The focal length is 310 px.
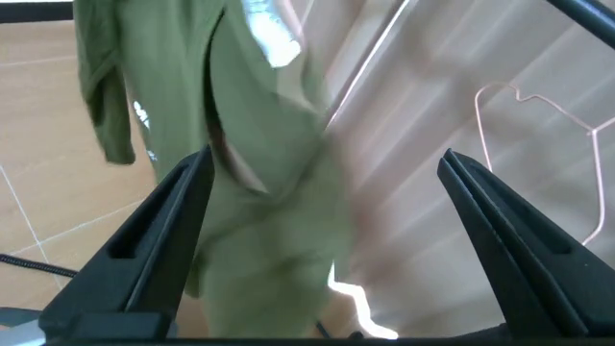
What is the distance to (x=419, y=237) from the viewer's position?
34.49 inches

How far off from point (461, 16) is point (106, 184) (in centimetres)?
118.7

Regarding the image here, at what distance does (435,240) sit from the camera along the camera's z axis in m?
0.842

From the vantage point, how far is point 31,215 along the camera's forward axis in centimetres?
98.9

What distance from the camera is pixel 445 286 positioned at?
89.9 cm

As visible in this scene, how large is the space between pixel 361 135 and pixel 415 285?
20.17 inches

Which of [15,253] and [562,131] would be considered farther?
[15,253]

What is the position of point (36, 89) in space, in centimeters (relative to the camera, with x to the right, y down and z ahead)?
(-106.3, -32.4, 121.9)

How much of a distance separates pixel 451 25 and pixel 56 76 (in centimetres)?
148.4

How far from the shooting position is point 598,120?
505 mm

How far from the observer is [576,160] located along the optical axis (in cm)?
55.2

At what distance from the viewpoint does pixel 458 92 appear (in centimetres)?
63.0

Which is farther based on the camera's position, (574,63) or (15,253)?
(15,253)

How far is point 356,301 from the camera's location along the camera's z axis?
1257 mm

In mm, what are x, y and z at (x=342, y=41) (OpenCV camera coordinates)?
(92, -316, 758)

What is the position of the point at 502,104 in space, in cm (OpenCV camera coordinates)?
(37.5, -12.8, 58.8)

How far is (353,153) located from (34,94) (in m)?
1.261

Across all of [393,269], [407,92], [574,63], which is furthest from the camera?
[393,269]

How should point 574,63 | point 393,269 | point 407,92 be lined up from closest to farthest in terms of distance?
point 574,63
point 407,92
point 393,269

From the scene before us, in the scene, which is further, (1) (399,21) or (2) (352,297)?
(2) (352,297)

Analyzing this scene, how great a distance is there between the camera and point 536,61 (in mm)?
521

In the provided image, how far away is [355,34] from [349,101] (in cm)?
17.3

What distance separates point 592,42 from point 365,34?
402 millimetres
